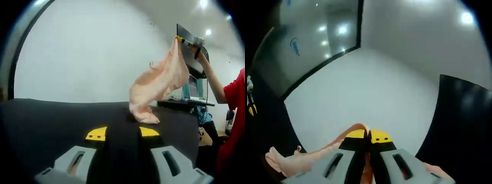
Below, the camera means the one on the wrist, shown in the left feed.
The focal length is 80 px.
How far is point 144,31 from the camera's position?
3.220ft

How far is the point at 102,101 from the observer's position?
0.713m

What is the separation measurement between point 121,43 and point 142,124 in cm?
81.7

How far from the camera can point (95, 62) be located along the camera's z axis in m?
0.631

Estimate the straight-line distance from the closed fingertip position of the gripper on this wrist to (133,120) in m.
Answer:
0.190

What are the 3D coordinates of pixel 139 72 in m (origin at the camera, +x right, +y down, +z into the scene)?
(0.192, -0.244, 0.976)

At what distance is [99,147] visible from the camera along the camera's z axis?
0.209ft

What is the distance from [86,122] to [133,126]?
162mm

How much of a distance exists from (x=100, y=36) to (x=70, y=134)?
31.15 inches

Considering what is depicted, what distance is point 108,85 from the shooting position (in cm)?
73.6

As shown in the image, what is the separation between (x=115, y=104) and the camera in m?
0.685

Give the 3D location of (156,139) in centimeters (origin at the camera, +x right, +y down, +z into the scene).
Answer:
(3.6, 5.3, 7.5)

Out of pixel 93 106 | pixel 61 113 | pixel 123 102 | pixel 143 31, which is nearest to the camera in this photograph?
pixel 61 113

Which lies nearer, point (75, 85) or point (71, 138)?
point (71, 138)

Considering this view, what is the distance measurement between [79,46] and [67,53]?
4.91 inches

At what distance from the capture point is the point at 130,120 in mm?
303

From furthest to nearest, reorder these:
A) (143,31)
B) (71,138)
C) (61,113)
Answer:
1. (143,31)
2. (61,113)
3. (71,138)

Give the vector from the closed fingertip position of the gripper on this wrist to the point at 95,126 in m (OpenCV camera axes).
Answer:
(-0.086, 0.055, 0.100)

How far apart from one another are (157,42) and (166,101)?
110.4cm

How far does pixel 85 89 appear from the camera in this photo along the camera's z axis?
1.983ft

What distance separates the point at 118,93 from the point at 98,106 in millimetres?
307

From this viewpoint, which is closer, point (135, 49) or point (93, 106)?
point (93, 106)

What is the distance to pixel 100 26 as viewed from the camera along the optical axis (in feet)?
1.923

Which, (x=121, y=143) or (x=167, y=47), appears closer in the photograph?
(x=121, y=143)

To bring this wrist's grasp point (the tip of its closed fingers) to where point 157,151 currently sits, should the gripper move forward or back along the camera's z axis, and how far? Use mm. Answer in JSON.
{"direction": "back", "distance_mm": 69}

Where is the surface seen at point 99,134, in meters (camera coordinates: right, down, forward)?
(-0.031, 0.054, 0.089)

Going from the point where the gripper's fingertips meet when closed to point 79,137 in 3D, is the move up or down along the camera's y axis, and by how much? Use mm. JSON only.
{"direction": "down", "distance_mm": 56}
